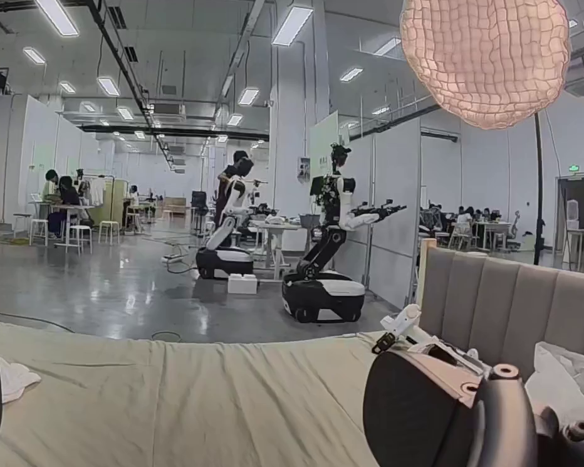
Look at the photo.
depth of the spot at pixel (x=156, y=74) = 7636 mm
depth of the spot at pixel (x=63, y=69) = 6055 mm
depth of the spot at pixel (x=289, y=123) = 6512 mm
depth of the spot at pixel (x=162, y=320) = 2736 mm
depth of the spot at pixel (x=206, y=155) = 7555 mm
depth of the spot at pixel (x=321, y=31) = 6507 mm
